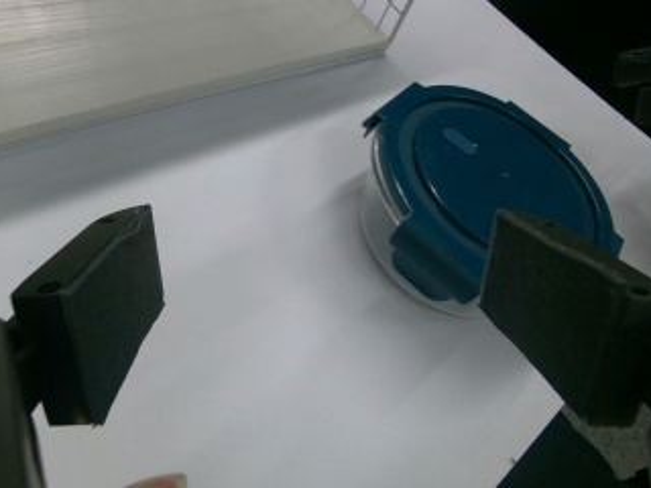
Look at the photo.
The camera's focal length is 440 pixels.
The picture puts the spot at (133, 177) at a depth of 25.3 cm.
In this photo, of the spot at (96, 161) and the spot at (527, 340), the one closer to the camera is the spot at (527, 340).
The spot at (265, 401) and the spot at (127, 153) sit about 16.7 cm from each other.
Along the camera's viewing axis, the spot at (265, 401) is 21.4 cm out.
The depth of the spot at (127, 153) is 26.0 cm.
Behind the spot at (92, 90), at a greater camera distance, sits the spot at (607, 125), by 21.9 cm.
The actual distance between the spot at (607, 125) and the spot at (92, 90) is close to 48.5 cm.
